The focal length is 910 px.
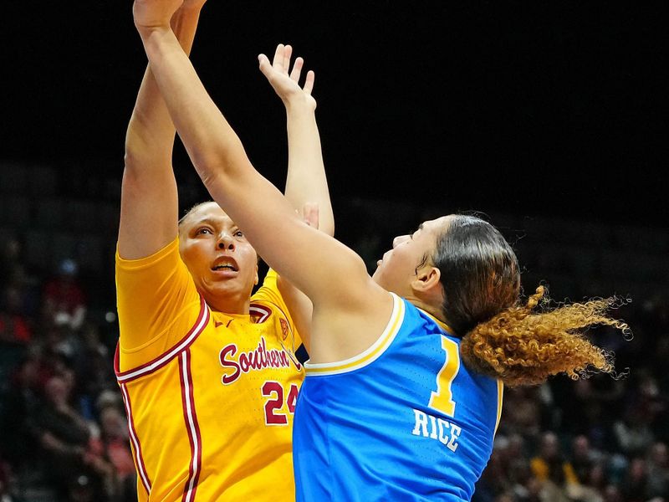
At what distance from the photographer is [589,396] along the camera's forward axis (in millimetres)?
9922

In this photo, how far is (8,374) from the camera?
7.11 meters

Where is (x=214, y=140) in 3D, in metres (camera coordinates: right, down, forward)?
(-0.26, -0.24, 2.00)

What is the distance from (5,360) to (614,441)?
243 inches

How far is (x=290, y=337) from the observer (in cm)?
287

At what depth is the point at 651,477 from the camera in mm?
9062

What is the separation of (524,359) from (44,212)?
803 centimetres

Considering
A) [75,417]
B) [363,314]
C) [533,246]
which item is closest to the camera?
[363,314]

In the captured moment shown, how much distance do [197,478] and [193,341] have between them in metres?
0.37

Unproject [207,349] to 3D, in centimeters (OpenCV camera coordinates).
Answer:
(-35, 27, 254)

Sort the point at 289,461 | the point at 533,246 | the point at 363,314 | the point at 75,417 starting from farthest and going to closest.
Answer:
the point at 533,246
the point at 75,417
the point at 289,461
the point at 363,314

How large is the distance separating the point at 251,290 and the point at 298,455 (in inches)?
36.3

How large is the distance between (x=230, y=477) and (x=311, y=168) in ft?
3.22

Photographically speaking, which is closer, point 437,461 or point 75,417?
point 437,461

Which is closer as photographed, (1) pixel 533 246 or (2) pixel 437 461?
(2) pixel 437 461

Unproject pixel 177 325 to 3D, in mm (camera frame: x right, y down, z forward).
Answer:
(-435, 207, 2514)

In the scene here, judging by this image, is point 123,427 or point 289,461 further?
point 123,427

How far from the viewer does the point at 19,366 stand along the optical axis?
707 centimetres

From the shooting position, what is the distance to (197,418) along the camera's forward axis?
2.45m

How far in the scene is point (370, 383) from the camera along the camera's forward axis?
2.01 m

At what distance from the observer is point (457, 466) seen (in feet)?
6.81

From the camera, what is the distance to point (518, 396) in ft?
31.2

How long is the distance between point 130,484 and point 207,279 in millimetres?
4459
